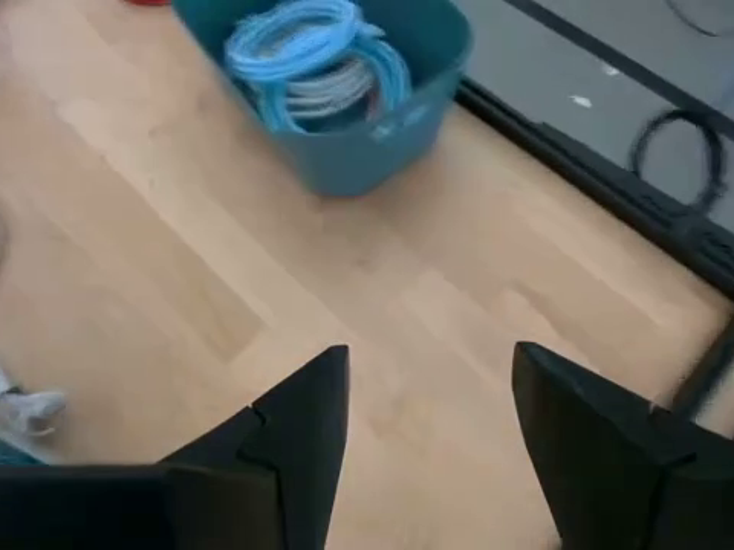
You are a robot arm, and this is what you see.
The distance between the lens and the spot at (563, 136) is 0.488 metres.
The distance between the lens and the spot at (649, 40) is 1.653 metres.
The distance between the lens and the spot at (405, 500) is 0.374 metres.
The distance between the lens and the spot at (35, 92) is 0.552 metres.
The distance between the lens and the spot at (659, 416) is 0.068 metres.
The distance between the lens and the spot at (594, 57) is 1.631 metres.
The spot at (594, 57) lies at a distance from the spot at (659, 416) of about 1.879 metres.
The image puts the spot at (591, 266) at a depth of 0.441 metres.
